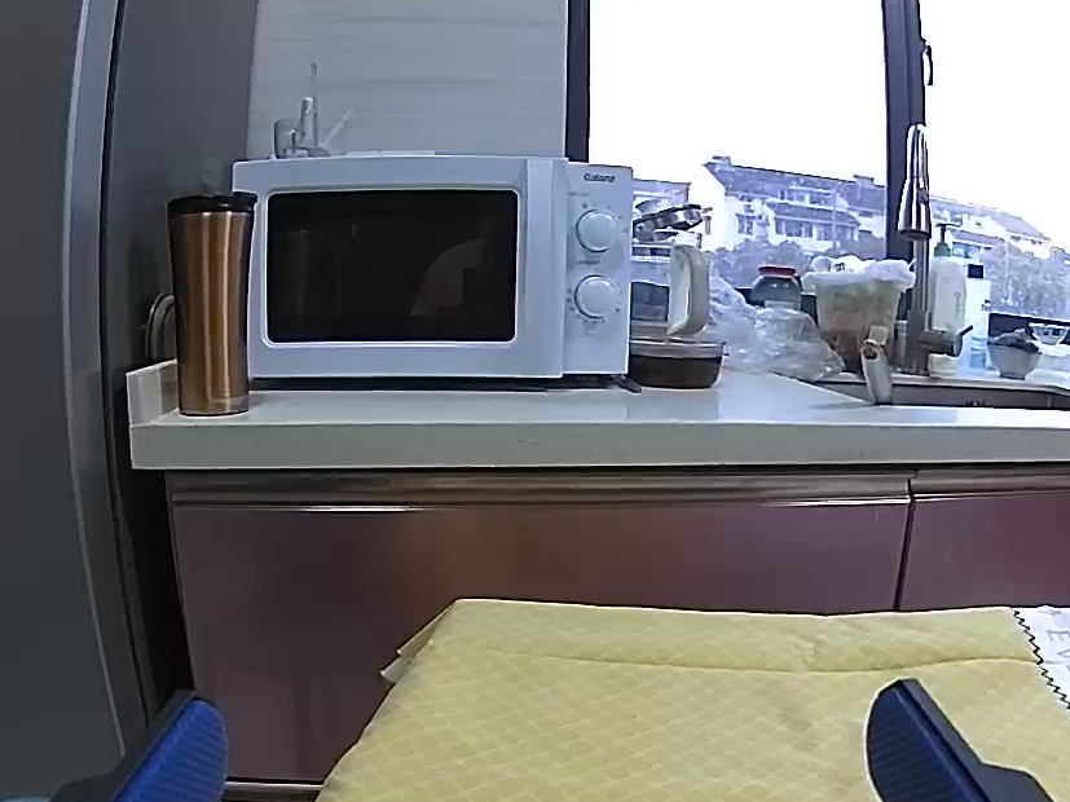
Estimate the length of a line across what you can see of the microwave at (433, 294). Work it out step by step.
Actual size ~ 24.4 cm
Opposite edges: (433, 155), (434, 379)
Size in the image = sqrt((434 - 433)**2 + (379 - 155)**2) = 224 px
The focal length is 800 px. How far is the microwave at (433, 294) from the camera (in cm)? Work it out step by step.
Distance from the camera = focal length * actual size / size in the image = 800 * 24.4 / 224 = 87.1 cm
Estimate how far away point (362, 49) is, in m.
1.100
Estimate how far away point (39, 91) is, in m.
0.480
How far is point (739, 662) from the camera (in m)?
0.423
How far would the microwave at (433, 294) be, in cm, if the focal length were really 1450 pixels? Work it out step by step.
Distance from the camera = focal length * actual size / size in the image = 1450 * 24.4 / 224 = 157.9 cm
